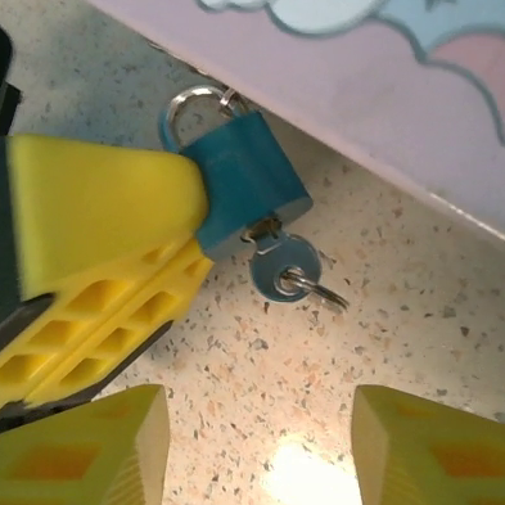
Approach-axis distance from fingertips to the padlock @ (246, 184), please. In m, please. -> Close to 0.026 metres.
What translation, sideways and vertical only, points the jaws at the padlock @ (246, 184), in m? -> Correction is 0.003 metres to the left and 0.034 metres up.
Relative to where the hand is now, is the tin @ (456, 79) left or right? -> Right for the tin @ (456, 79).
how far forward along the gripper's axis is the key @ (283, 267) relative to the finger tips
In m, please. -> Approximately 0.021 metres.
